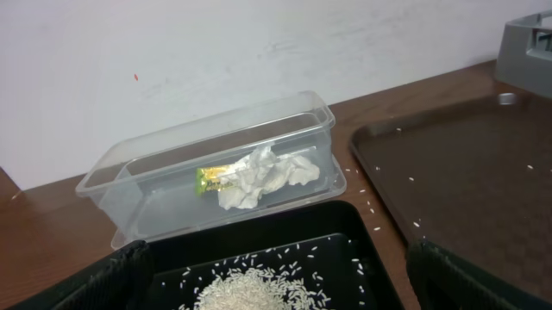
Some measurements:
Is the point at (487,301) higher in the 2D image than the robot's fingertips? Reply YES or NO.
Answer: NO.
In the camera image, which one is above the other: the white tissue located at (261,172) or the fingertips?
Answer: The white tissue located at (261,172).
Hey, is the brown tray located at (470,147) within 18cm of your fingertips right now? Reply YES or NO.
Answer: NO.
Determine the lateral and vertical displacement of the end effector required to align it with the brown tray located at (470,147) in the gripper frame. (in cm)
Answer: Right by 26.2cm, then down by 8.5cm.
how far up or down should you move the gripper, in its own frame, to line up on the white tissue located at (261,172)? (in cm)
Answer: Down by 10.1cm.
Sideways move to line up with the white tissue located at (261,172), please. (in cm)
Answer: Left by 2.0cm.
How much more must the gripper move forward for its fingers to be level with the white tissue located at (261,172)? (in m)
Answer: About 0.235m.
